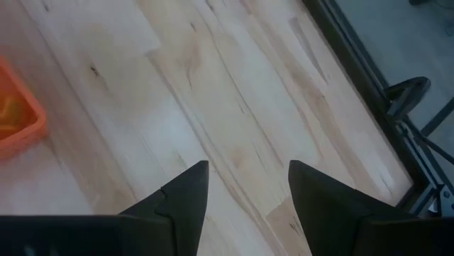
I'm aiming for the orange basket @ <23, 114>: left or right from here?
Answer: left
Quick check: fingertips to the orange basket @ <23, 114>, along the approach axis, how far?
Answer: around 5.4cm
